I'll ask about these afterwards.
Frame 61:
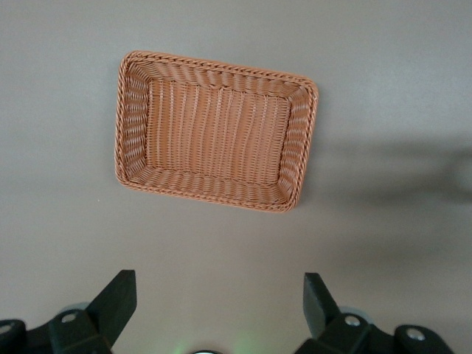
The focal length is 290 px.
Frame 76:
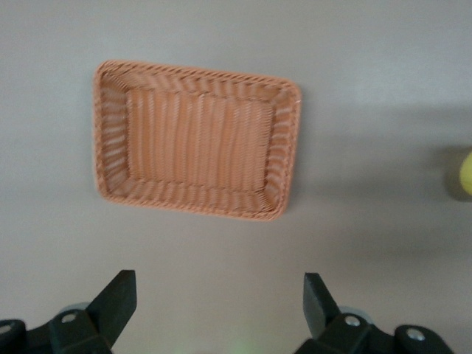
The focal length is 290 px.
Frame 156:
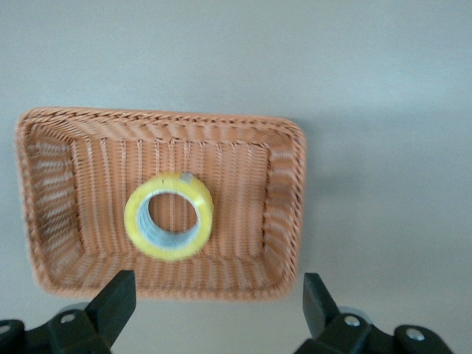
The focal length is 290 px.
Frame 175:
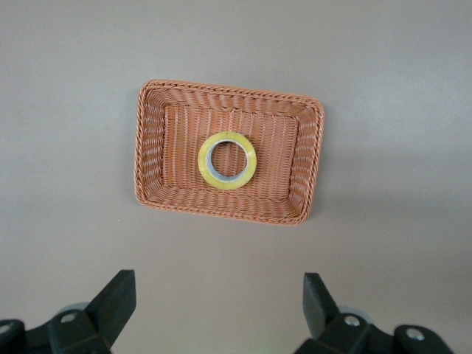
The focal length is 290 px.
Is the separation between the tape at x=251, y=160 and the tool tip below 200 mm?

no

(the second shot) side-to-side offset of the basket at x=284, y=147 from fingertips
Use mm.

It comes to 89 mm right.

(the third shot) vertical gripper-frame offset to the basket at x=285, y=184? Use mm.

Looks like 38 mm up.

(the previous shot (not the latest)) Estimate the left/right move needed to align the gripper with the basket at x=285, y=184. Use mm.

72 mm right, roughly.

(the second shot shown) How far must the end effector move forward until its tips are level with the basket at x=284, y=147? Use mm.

Estimated 339 mm.

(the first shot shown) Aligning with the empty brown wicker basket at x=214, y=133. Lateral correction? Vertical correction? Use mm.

Needs 36 mm left and 119 mm up to point at the empty brown wicker basket at x=214, y=133.

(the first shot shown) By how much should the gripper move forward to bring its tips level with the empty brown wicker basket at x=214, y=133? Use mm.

Something like 406 mm.

